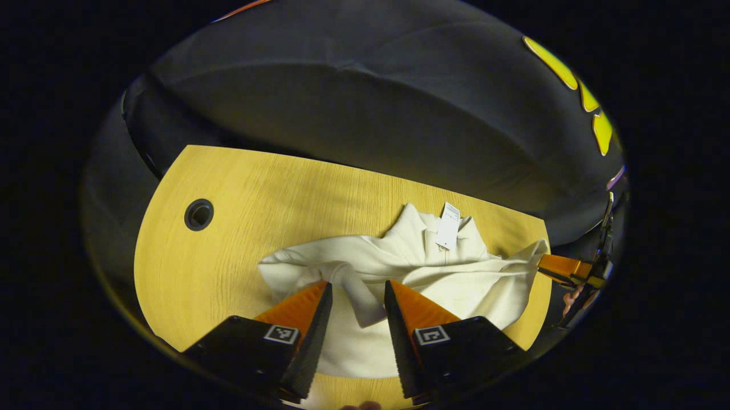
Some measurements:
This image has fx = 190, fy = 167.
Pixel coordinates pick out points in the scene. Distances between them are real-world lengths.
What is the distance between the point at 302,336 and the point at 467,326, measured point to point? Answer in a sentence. Going straight from the point at 302,336 to the point at 467,326 covers 3.3 inches.
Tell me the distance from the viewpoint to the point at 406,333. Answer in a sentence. From where the picture was taken, the point at 406,333 is about 2.8 inches away.
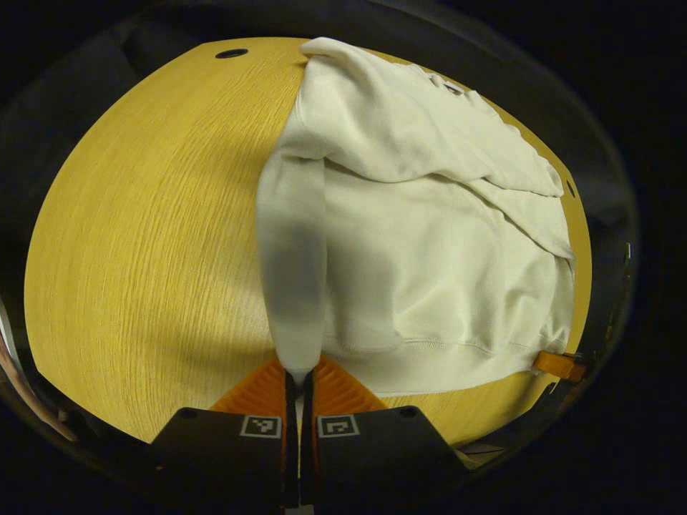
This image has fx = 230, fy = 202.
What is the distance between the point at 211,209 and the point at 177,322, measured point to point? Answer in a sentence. Going straight from the point at 211,209 to the point at 177,322 covers 4.2 inches.
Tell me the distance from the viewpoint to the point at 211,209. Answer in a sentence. From where the picture was taken, the point at 211,209 is about 6.1 inches away.
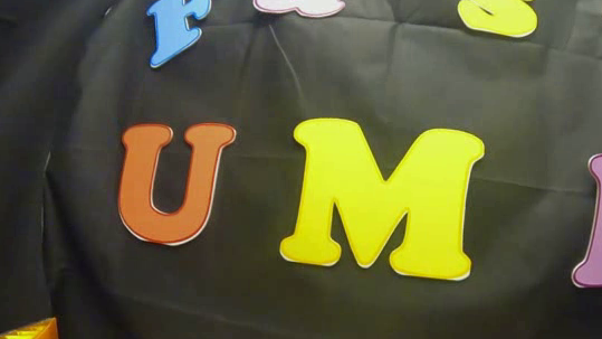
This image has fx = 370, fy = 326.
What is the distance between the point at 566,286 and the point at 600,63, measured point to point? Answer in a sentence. Going straight from the point at 566,286 to the point at 600,63 covers 23.3 inches.
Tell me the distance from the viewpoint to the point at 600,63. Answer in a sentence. From where the picture was taken, the point at 600,63 is about 22.9 inches away.
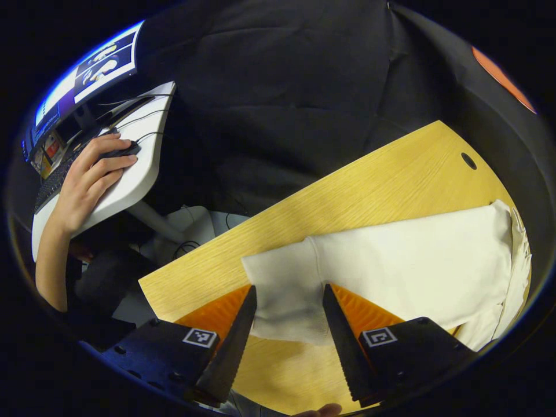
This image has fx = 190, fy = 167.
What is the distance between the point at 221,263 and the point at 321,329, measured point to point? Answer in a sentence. Going straight from the point at 221,263 to the point at 321,329 covers 4.3 inches.
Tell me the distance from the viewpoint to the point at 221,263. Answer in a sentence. From where the picture was taken, the point at 221,263 is about 5.8 inches away.
